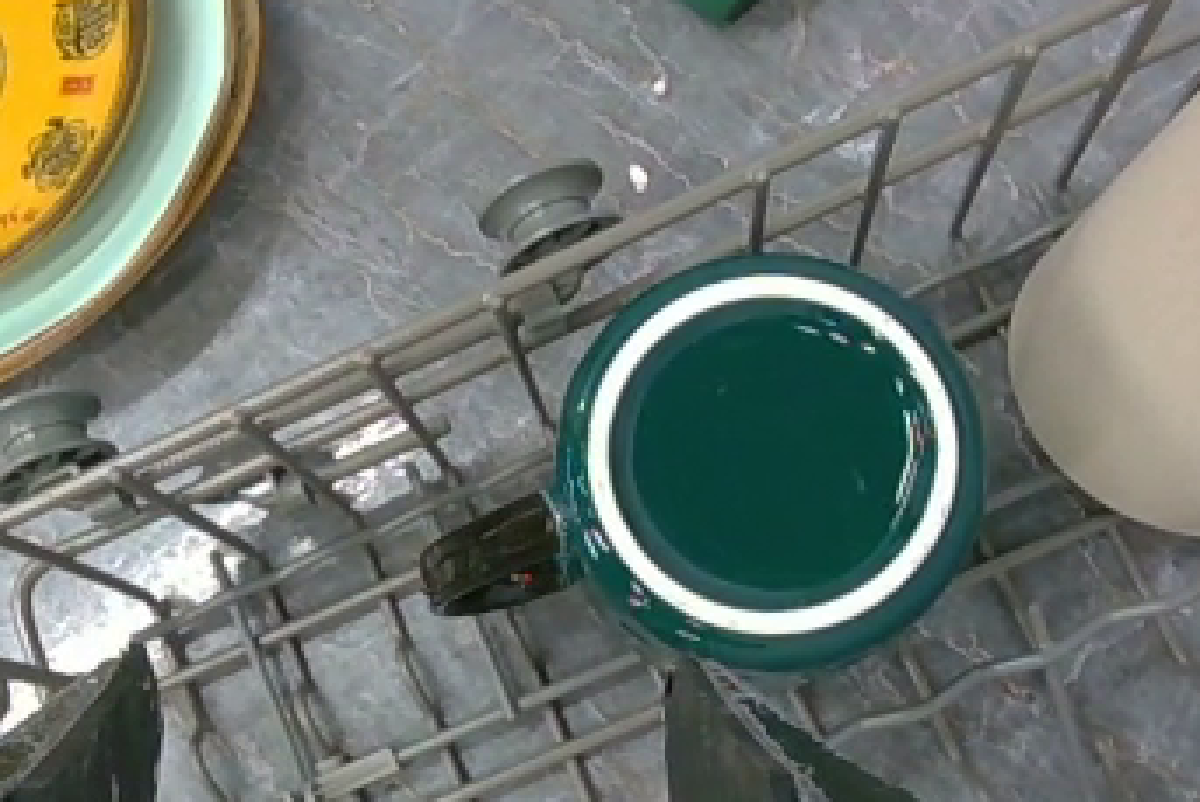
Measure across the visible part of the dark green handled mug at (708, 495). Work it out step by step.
True size ≈ 7.7 cm
Opposite edges: (679, 650), (753, 258)
Apparent size = √((753 - 679)² + (650 - 258)²) = 399 px
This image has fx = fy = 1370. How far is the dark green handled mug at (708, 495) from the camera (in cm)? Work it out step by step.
Distance from the camera = focal length · true size / apparent size = 1370 · 7.7 / 399 = 26.4 cm
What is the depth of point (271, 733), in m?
0.365
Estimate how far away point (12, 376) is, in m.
0.374
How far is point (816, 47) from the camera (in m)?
0.372
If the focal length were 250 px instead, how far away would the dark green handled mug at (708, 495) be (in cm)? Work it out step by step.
Distance from the camera = focal length · true size / apparent size = 250 · 7.7 / 399 = 4.8 cm
